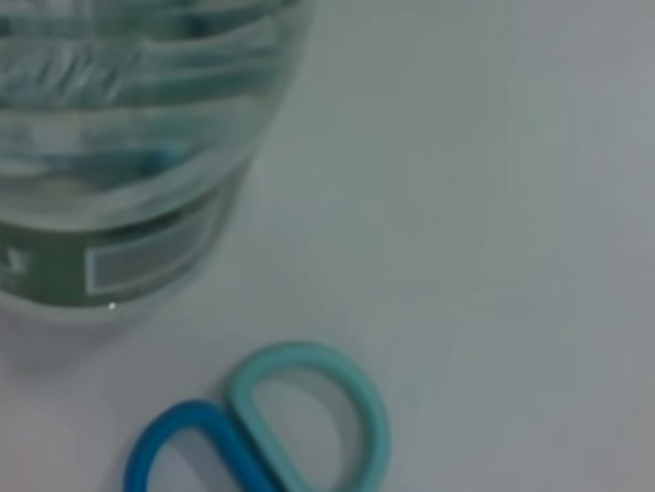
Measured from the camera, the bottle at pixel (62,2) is 11 cm away.
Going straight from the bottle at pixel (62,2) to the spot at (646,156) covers 18 cm.
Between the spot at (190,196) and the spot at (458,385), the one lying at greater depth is the spot at (458,385).
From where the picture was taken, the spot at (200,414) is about 22 cm away.
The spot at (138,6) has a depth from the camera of 11 cm.
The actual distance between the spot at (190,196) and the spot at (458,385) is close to 10 cm.
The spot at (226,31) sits 12 cm from the camera.
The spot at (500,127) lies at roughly 25 cm from the camera.
